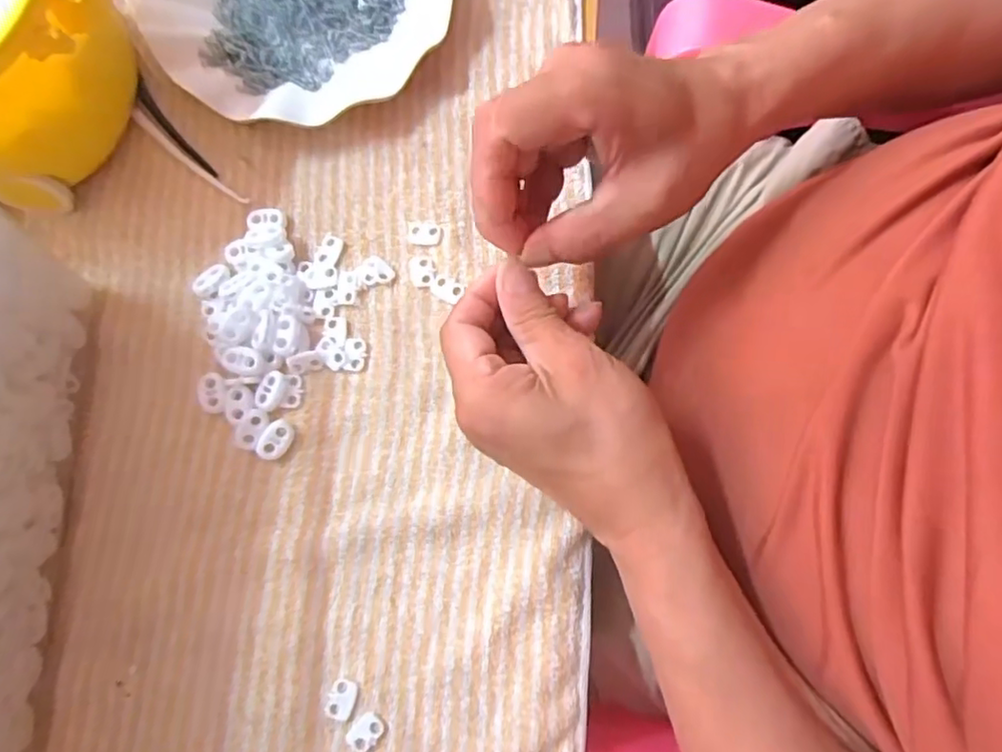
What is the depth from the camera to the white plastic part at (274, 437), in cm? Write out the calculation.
Edges: (288, 421), (262, 459)
Physical span across the line of sight ~ 2.4 cm
Apparent span = sqrt((288 - 262)**2 + (459 - 421)**2) = 46 px
Focal length ~ 620 px
Distance from the camera = focal length * physical span / apparent span = 620 * 2.4 / 46 = 32.3 cm
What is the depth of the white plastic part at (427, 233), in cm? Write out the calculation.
Edges: (407, 233), (442, 233)
Physical span across the line of sight ~ 2.0 cm
Apparent span = 442 - 407 = 35 px
Distance from the camera = focal length * physical span / apparent span = 620 * 2.0 / 35 = 35.4 cm
